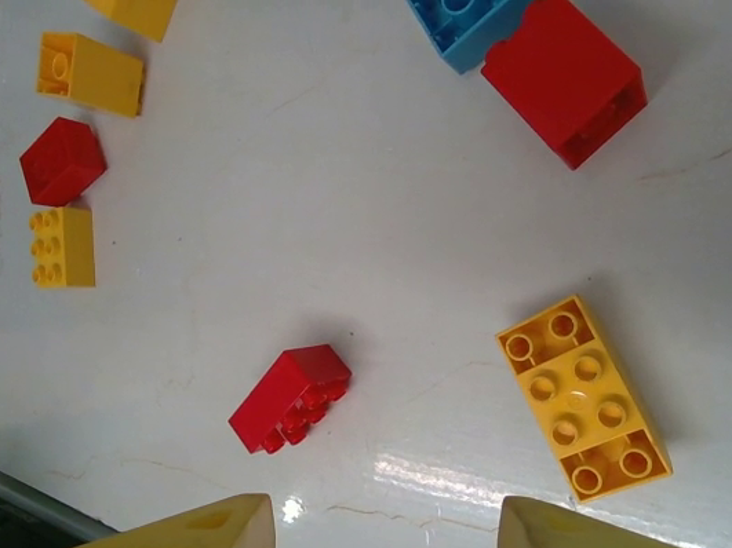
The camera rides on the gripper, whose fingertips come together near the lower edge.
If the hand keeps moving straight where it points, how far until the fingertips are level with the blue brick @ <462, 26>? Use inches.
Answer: 6.1 inches
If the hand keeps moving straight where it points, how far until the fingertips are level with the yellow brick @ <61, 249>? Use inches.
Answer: 9.4 inches
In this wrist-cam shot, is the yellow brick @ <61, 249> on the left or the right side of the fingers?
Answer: left
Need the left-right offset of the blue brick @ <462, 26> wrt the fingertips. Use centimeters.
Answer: right: 2.7 centimeters
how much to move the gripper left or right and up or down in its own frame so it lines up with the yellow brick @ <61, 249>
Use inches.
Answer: left: 7.6 inches, then down: 1.2 inches
